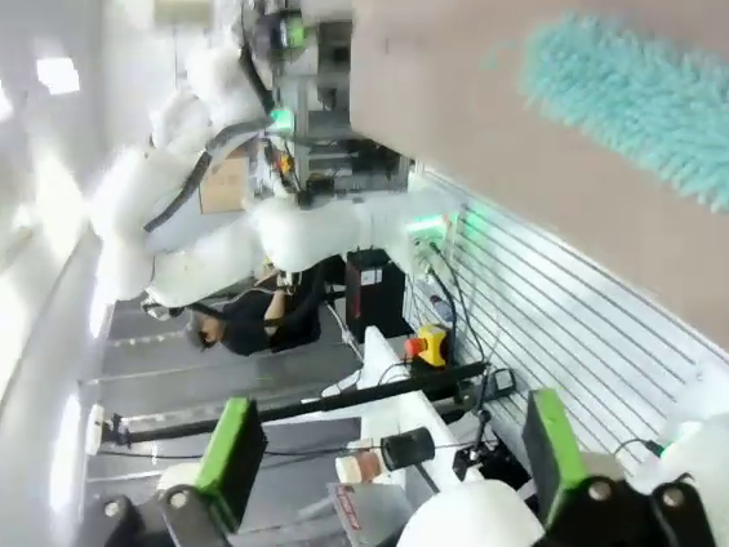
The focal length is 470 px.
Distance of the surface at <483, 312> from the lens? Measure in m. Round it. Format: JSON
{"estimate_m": 0.9}
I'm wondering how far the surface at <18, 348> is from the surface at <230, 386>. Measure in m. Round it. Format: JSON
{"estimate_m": 2.0}
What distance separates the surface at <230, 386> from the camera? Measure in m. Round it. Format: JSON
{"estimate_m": 4.1}
